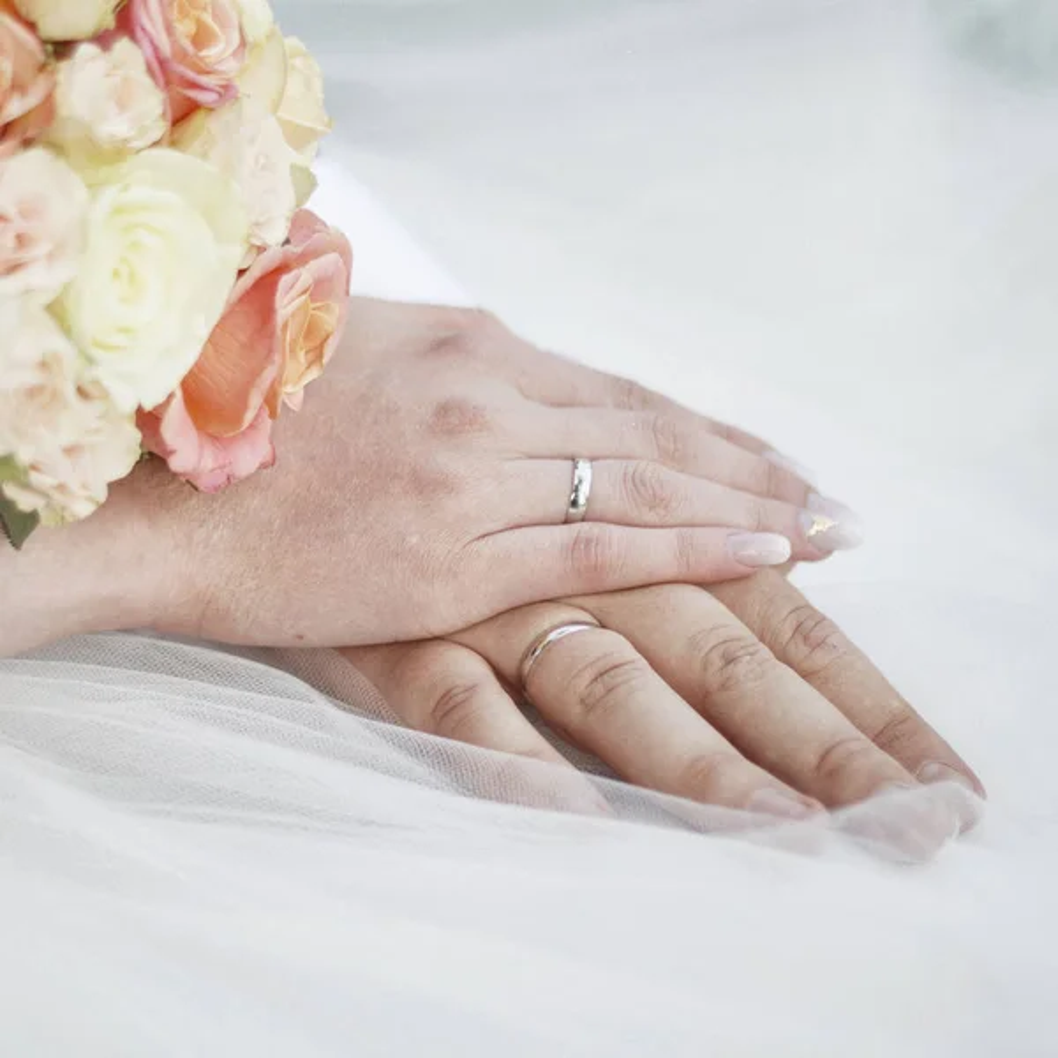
depth from camera for the white rose near [154, 272]
Measure in cm. Round it. 46 cm
depth from camera for the wedding ring near [549, 642]
Measure in cm. Round it. 55 cm
depth from camera for the rose near [258, 358]
Measure in cm. Round it. 49 cm
depth from camera for the surface at [774, 298]
Measure in cm. Round it. 73 cm
depth from camera for the surface at [1014, 759]
Measure in cm. Round it. 51 cm
